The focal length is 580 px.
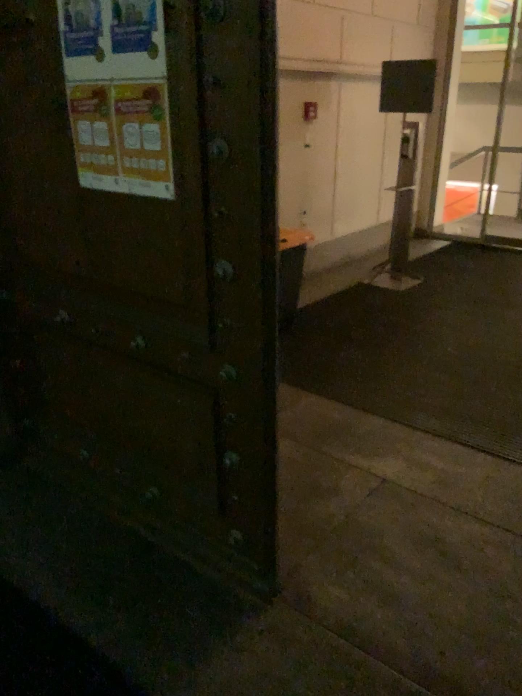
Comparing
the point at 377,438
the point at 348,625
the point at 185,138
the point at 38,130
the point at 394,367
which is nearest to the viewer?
the point at 185,138

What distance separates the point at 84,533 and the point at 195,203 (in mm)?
1301

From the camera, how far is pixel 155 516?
6.95ft

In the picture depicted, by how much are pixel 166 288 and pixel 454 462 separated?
1.58m

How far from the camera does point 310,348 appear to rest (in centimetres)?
383

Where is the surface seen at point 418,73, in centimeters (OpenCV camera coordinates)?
(132, -222, 484)

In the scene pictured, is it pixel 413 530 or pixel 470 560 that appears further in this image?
pixel 413 530

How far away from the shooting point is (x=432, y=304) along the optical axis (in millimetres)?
4641

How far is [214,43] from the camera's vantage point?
1.37m

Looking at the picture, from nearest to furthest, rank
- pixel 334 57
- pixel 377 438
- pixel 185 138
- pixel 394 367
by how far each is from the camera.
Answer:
pixel 185 138 → pixel 377 438 → pixel 394 367 → pixel 334 57

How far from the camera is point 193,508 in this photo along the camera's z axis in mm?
2004

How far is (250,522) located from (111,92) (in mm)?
1320

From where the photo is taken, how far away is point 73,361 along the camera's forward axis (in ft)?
7.36

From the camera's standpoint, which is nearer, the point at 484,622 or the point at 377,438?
the point at 484,622

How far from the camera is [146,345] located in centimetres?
189

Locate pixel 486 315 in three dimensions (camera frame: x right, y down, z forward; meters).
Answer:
(1.72, -0.19, 4.41)

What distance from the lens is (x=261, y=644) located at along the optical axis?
1.68 m

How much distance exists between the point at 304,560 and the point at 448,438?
1104 millimetres

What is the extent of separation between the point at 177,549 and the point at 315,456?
0.84 meters

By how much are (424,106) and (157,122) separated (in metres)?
3.96

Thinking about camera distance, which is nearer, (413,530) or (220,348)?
(220,348)

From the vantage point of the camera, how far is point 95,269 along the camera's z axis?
6.38 feet

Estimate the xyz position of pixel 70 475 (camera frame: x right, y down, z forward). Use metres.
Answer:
(-0.77, 0.55, 2.38)
